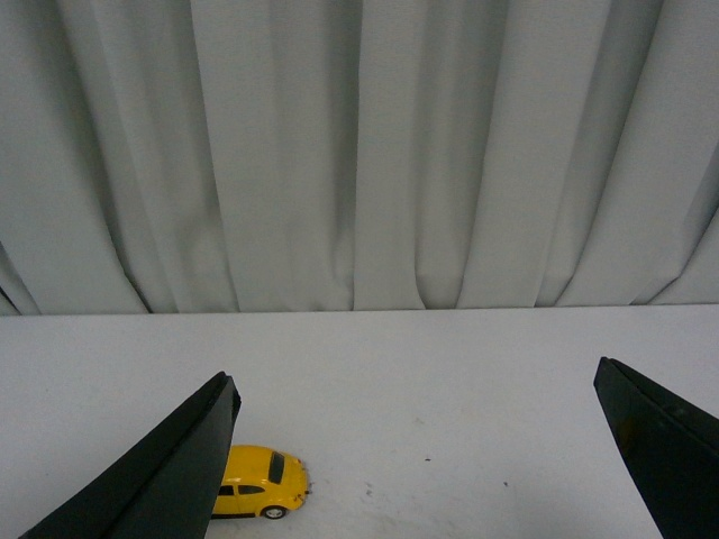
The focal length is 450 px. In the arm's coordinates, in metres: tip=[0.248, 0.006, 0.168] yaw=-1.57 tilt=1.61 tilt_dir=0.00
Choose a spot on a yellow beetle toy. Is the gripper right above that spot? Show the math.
Yellow beetle toy: at (261, 483)
Spot straight below the gripper: below the image
Gap right in the image: about -0.084 m
Gap up in the image: about 0.138 m
Image right, in the arm's axes = (cos(yaw), sin(yaw)) = (cos(-1.57), sin(-1.57)) = (0.001, -1.000)
Image up, in the arm's axes = (-sin(yaw), cos(yaw)) = (1.000, 0.001)
Move = gap right * image right + gap up * image up = -0.084 * (0.001, -1.000) + 0.138 * (1.000, 0.001) = (0.138, 0.084) m
Target = tip + move = (0.248, 0.006) + (0.138, 0.084) = (0.386, 0.090) m
Distance to move = sqrt(0.138^2 + 0.084^2) = 0.162 m
Lined up (within 0.02 m)? 0.162 >= 0.02, so no
